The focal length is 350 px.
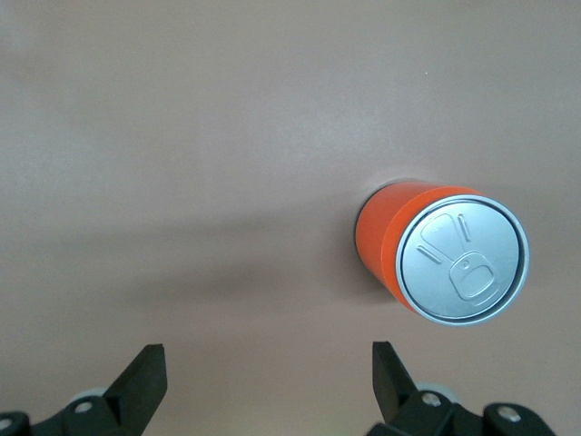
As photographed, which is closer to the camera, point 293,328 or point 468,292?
point 468,292

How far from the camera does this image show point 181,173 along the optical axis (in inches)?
23.95

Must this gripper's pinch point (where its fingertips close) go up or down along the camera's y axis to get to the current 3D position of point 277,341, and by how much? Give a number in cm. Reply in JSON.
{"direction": "down", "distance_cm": 16.8}

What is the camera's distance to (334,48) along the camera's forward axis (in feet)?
1.918

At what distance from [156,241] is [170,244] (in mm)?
25

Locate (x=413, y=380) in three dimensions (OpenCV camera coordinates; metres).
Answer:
(0.230, 0.306, 0.665)

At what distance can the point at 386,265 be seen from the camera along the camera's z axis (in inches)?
17.90

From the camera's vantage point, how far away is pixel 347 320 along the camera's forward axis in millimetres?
647

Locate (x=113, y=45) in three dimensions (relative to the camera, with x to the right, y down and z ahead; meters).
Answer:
(-0.299, -0.289, 0.579)

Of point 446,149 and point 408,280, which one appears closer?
point 408,280

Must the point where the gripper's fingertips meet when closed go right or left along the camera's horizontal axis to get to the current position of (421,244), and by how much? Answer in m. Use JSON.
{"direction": "right", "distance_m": 0.167}

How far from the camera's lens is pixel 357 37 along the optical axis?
58.3 centimetres

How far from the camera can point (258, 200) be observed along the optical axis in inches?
24.25

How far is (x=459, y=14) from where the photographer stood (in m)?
0.580

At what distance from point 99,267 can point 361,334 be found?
1.618 feet

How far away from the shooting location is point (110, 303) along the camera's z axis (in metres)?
0.636

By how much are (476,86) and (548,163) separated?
0.189 meters

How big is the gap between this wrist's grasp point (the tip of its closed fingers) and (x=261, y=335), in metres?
0.511

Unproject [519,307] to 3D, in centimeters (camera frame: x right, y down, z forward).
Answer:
(42.2, 16.4, 64.8)

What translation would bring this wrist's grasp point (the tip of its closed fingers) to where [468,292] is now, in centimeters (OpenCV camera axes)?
(22.9, 3.0, 27.0)

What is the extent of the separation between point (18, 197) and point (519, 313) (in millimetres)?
930

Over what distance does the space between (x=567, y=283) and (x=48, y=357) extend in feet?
3.189

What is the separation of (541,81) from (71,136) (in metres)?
0.811

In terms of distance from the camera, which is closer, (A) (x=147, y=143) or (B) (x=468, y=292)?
(B) (x=468, y=292)

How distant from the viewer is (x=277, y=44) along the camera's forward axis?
58.3cm
